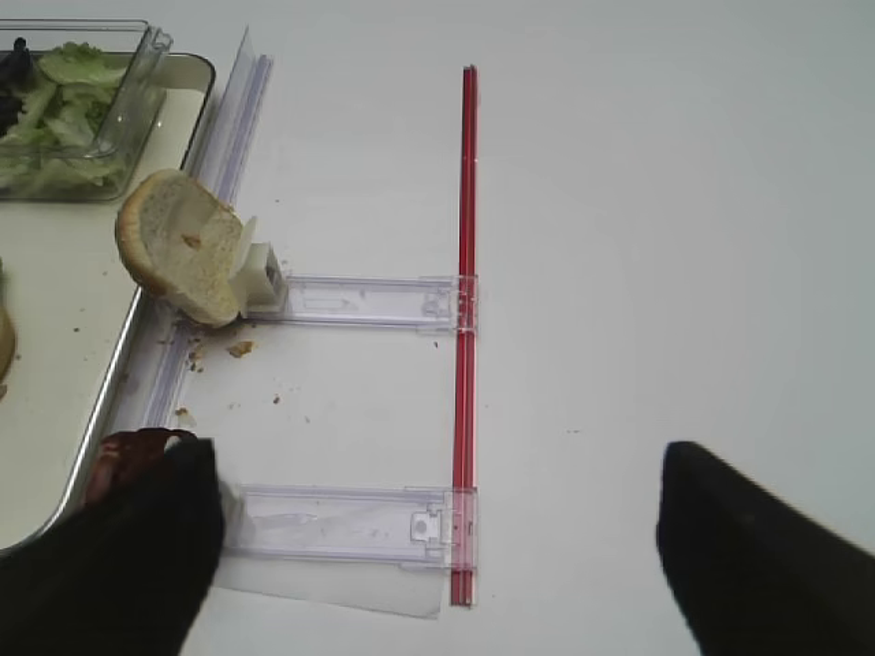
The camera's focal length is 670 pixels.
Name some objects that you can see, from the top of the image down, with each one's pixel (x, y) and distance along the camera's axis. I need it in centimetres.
1. green lettuce: [70, 63]; 47.6 cm
2. clear plastic container: [92, 100]; 46.9 cm
3. green lettuce: [37, 100]; 47.0 cm
4. green lettuce: [93, 103]; 46.7 cm
5. green lettuce: [71, 126]; 45.4 cm
6. green lettuce: [40, 135]; 44.0 cm
7. green lettuce: [14, 171]; 43.1 cm
8. green lettuce: [54, 174]; 42.7 cm
9. bread slice: [179, 242]; 36.0 cm
10. metal tray: [82, 312]; 39.5 cm
11. bread slice: [7, 334]; 37.7 cm
12. red rod: [462, 591]; 31.2 cm

